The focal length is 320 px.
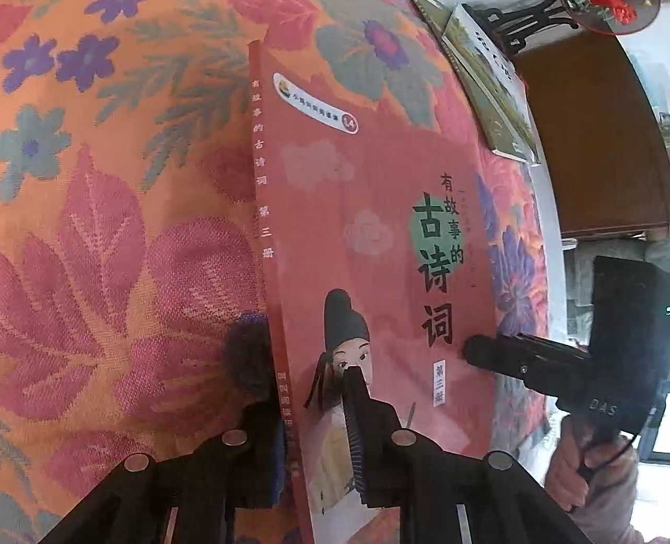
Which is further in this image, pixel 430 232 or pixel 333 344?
pixel 430 232

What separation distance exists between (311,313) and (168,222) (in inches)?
2.44

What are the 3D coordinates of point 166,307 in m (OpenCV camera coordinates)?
(-0.056, 0.011, 0.095)

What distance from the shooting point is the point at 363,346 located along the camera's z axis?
138 mm

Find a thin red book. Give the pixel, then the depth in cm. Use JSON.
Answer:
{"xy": [364, 217], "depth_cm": 14.6}

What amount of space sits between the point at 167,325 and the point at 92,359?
0.029 metres

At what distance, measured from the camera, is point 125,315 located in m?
0.086

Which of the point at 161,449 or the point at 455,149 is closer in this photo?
the point at 161,449

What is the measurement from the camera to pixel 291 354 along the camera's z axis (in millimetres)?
108

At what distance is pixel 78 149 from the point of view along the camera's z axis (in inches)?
3.07

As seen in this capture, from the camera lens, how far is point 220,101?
11.1 centimetres

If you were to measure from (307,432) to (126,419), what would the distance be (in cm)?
6.7

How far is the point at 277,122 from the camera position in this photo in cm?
11.5

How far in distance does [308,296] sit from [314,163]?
0.055 metres

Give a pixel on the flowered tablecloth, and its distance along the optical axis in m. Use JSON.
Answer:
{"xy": [53, 208], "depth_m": 0.073}

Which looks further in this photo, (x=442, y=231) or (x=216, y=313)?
(x=442, y=231)

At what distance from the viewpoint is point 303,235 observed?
12.1 centimetres

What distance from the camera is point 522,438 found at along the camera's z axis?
262 mm

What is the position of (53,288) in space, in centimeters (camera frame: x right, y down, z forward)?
(-8.9, 0.4, 7.2)

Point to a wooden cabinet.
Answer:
(600, 139)
